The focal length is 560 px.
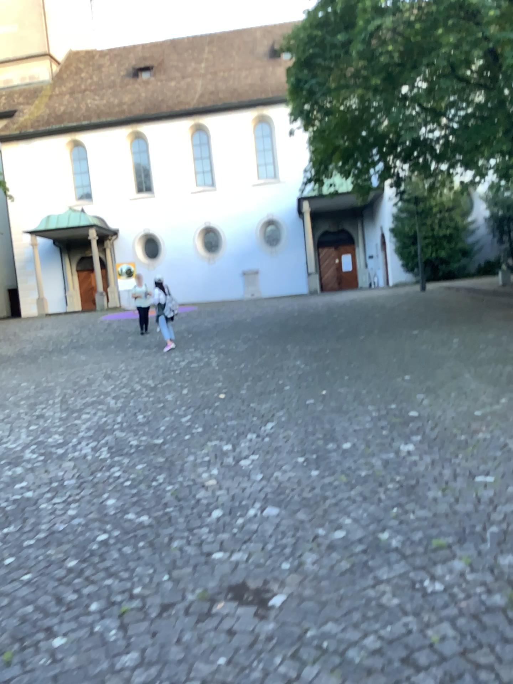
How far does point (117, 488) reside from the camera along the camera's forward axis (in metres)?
4.20

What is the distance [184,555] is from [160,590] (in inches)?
13.8

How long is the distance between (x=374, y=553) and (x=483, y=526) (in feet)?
2.13

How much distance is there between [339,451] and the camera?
4500 mm

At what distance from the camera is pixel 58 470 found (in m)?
4.70

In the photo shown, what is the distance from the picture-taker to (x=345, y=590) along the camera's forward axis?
2586mm

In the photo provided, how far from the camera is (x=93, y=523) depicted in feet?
11.9

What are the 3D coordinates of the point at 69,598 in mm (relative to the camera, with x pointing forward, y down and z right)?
(2754, 1288, -907)

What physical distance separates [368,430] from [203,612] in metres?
2.73

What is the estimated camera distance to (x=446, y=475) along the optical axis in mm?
3779

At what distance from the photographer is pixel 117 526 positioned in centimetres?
356

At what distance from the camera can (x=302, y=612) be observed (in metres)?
2.45

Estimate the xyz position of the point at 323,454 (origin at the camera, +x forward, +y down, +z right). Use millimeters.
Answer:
(4484, 951, 540)

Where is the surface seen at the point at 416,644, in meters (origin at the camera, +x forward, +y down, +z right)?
(2.14, 1.17, 0.61)

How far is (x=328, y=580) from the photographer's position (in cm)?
269
